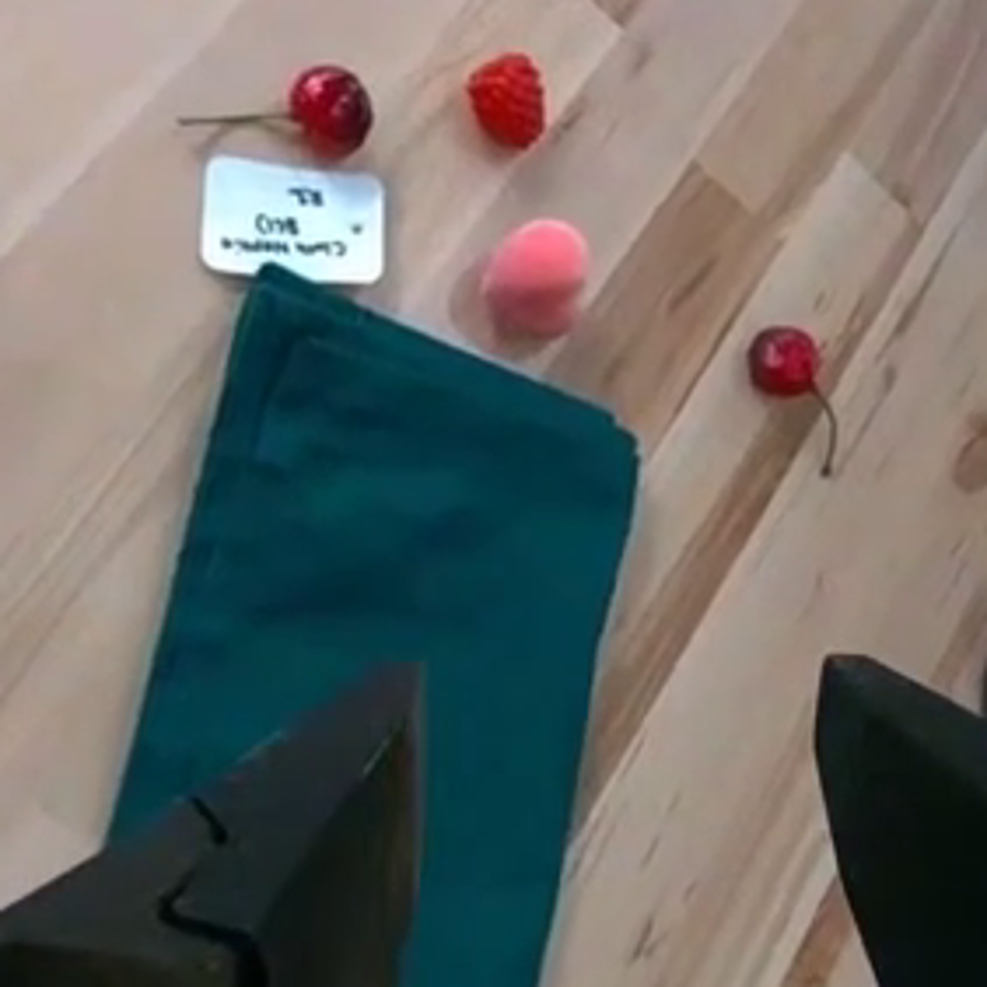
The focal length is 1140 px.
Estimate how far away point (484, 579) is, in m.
0.33
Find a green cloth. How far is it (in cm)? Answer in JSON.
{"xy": [411, 512], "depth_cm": 31.9}
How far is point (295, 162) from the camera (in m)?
0.33
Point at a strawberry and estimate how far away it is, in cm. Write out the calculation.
Pixel: (505, 82)
Edges: (491, 61), (531, 142)
Span in pixels = sqrt((531 - 491)^2 + (142 - 61)^2) = 90 px
Physical span ≈ 2.6 cm
Distance from the camera = focal length * physical span / span in pixels = 1140 * 2.6 / 90 = 32.9 cm
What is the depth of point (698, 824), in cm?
35.6
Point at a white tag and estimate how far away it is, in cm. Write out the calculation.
Pixel: (295, 215)
Edges: (205, 214), (383, 228)
Span in pixels = sqrt((383 - 205)^2 + (228 - 214)^2) = 179 px
Physical span ≈ 5.0 cm
Distance from the camera = focal length * physical span / span in pixels = 1140 * 5.0 / 179 = 31.8 cm
